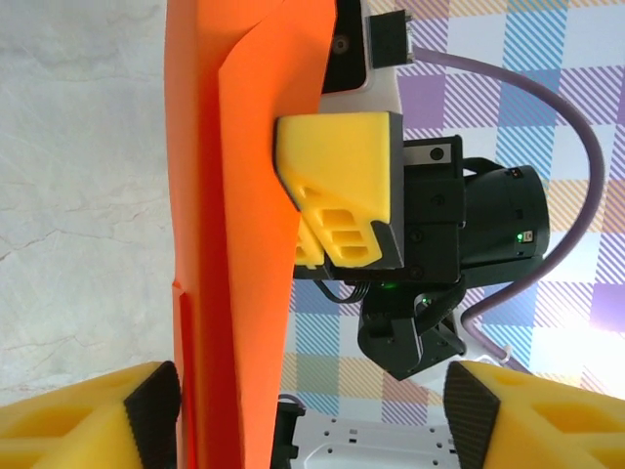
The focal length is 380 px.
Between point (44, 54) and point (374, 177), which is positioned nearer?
point (374, 177)

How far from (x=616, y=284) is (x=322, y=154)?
30.52 inches

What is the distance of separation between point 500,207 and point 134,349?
35.0cm

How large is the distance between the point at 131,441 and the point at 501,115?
0.69 metres

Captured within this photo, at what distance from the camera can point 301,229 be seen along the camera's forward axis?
0.12 meters

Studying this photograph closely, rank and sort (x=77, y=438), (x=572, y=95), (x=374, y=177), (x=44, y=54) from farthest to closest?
(x=572, y=95) → (x=44, y=54) → (x=374, y=177) → (x=77, y=438)

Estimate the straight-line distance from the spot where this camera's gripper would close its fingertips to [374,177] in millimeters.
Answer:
53

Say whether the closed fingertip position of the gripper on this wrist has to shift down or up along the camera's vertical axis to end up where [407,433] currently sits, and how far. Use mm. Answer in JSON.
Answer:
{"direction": "down", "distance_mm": 183}

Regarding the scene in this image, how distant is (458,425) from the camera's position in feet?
0.28

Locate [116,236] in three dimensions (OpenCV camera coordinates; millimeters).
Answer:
(-174, 1, 349)

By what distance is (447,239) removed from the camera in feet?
0.53

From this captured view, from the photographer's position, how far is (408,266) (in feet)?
0.54

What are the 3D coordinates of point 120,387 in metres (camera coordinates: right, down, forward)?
(-0.037, 0.030, 0.076)

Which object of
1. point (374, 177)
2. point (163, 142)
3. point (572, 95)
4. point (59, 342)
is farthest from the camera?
point (572, 95)

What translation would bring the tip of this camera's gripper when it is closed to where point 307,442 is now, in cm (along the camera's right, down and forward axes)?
(-0.1, 19.1, 32.5)

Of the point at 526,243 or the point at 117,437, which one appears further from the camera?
the point at 526,243

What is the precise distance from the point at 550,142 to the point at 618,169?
0.381 feet

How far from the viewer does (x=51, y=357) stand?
0.922 feet

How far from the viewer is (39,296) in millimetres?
270

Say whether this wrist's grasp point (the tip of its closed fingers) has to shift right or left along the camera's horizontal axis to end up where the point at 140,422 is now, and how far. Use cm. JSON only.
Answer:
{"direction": "left", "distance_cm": 3.4}

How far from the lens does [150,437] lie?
0.08 m

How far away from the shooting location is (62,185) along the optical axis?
0.29 m

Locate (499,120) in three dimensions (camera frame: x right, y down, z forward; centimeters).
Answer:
(31.3, -18.7, 61.8)

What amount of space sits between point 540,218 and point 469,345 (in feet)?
0.44

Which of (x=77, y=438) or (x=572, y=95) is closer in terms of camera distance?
(x=77, y=438)

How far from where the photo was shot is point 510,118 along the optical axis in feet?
2.02

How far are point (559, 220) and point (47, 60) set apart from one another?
27.91 inches
